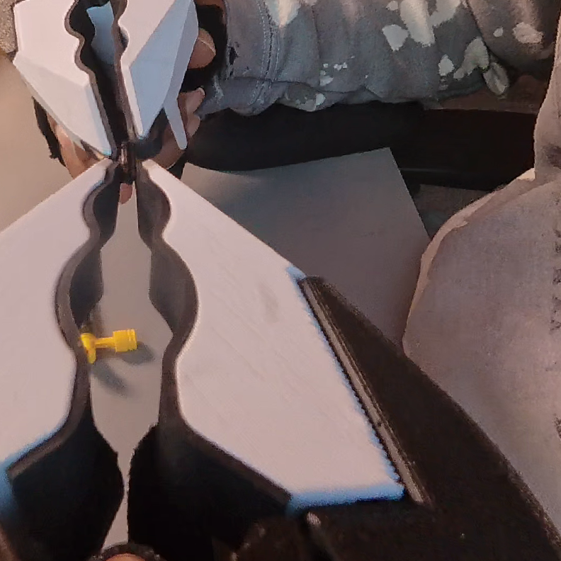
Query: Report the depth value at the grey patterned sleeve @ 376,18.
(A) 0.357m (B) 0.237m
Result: A
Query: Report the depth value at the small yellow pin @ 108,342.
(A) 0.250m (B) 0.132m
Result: A
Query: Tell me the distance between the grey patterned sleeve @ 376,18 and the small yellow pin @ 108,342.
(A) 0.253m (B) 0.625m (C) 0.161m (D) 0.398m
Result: A
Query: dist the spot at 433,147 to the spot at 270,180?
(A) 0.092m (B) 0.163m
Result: B
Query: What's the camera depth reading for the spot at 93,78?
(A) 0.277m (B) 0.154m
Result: B
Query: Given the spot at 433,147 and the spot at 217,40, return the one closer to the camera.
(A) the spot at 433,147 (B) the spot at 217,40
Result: B
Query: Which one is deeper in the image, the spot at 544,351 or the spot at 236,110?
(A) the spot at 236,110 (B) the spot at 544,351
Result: A
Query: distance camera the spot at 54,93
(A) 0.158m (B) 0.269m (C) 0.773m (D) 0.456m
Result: A
